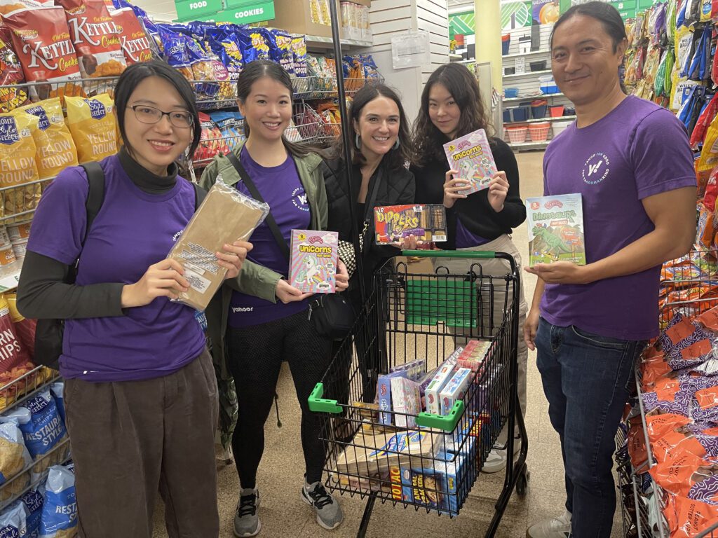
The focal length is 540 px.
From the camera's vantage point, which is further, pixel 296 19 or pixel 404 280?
pixel 296 19

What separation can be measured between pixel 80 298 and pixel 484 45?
11246mm

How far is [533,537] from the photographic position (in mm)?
2125

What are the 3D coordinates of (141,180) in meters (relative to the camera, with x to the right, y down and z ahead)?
(-0.61, -0.25, 1.52)

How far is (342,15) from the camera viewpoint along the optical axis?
505 centimetres

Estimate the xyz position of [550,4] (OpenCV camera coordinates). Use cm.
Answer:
(478, -663, 1348)

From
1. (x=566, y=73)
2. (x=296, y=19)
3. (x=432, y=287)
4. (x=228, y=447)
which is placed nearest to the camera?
(x=566, y=73)

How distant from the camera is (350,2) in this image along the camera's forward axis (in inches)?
203

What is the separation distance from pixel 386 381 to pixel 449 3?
53.8 feet

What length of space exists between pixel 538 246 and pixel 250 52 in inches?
103

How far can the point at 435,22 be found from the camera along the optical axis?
622cm

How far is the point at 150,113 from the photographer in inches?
58.9

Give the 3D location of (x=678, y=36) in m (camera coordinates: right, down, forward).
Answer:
(2.00, -1.46, 3.37)

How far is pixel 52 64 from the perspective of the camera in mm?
2045

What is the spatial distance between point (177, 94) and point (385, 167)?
925 mm

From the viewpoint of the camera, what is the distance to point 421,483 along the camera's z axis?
1556 mm

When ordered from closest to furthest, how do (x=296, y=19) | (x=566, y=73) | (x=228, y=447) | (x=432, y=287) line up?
(x=566, y=73) < (x=432, y=287) < (x=228, y=447) < (x=296, y=19)

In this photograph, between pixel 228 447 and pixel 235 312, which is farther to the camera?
pixel 228 447

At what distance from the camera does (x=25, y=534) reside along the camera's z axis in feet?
6.21

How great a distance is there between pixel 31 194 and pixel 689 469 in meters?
2.18

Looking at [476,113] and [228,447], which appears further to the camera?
[228,447]

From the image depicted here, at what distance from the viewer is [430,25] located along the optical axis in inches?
235

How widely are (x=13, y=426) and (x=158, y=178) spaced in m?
1.03
